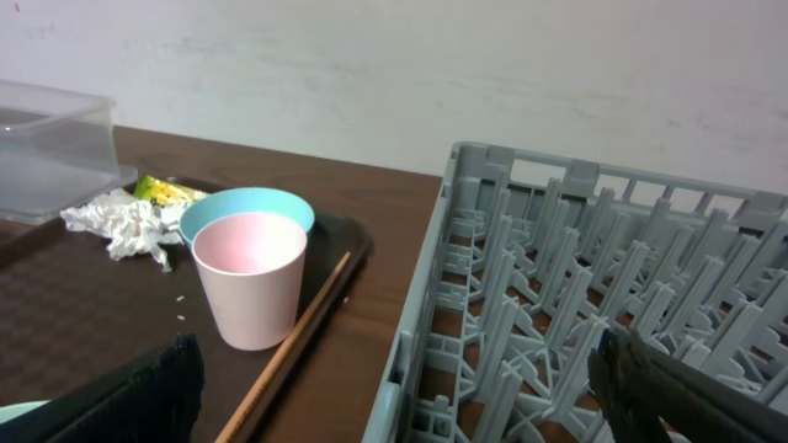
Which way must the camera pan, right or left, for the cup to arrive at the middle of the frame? left
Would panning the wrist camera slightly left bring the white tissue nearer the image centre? yes
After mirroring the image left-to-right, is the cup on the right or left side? right
